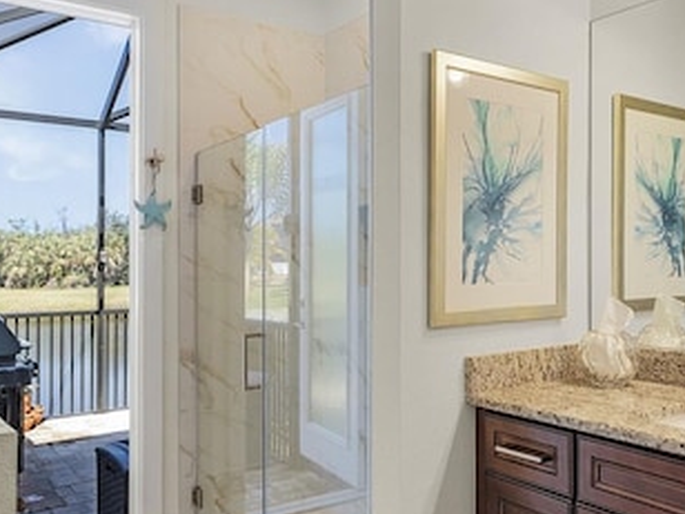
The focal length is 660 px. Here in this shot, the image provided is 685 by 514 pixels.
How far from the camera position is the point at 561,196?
7.17 ft

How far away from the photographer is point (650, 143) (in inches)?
87.3

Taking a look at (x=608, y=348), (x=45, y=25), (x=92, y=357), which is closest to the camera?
(x=608, y=348)

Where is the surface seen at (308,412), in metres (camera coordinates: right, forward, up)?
(-0.13, 2.63, -0.62)

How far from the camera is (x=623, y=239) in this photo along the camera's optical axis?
88.7 inches

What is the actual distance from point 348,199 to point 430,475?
3.32 feet

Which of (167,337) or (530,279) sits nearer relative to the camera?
(530,279)

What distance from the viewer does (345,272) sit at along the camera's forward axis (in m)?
2.42

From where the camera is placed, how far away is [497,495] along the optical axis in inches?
74.0

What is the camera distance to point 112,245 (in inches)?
217

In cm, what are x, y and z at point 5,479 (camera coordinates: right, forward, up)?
(-42, 84, -28)

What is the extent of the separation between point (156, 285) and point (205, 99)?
0.92 m

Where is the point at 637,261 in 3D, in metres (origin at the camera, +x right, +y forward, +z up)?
(1.02, 2.24, -0.02)

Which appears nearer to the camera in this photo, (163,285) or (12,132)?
(163,285)

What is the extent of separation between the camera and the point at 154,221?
3.00 m

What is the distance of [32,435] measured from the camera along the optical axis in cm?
503

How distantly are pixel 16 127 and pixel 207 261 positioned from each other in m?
2.82

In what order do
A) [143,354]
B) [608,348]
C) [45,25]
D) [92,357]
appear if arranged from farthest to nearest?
[92,357]
[45,25]
[143,354]
[608,348]

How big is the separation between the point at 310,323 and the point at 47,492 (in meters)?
2.27

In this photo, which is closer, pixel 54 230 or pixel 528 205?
pixel 528 205

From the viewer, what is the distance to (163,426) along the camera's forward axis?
303 centimetres

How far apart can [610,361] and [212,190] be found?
6.32 ft

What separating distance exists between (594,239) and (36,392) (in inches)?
186
